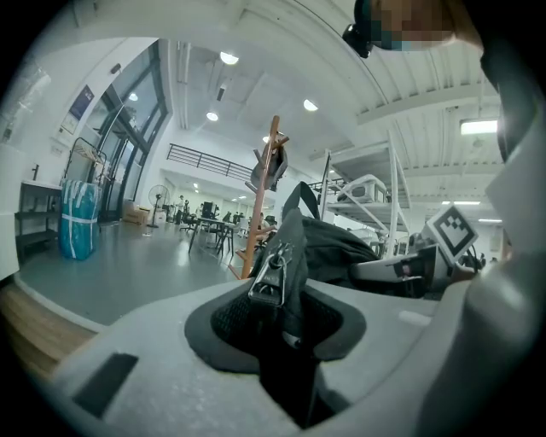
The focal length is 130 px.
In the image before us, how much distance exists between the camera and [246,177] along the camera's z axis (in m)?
6.326

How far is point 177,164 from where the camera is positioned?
4468mm

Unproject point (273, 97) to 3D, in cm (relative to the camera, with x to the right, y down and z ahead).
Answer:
(0.4, -407.0, 350.0)

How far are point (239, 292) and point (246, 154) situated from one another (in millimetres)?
7050

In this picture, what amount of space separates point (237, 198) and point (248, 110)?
3.886 meters

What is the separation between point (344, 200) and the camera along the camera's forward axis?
99.5cm

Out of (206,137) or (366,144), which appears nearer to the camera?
(366,144)

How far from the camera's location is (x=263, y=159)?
0.540 metres

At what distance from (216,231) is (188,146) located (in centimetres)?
442.0

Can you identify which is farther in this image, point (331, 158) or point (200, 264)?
point (200, 264)

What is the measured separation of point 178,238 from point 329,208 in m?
3.705

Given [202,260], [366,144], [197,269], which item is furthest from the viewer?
[202,260]

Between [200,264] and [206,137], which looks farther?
[206,137]

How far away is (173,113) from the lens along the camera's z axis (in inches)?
129.39

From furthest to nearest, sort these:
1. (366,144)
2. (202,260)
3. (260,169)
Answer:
1. (202,260)
2. (366,144)
3. (260,169)

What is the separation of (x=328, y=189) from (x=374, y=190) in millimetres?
416

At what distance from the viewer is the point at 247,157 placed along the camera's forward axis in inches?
246.35

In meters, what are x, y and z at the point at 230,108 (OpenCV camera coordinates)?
(-1.632, -4.112, 3.958)

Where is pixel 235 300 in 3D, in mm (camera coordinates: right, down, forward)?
(-23, 52, 68)

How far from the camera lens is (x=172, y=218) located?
441.6 cm

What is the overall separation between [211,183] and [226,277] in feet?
15.865

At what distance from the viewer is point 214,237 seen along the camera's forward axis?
11.430 feet

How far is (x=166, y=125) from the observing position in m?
3.274
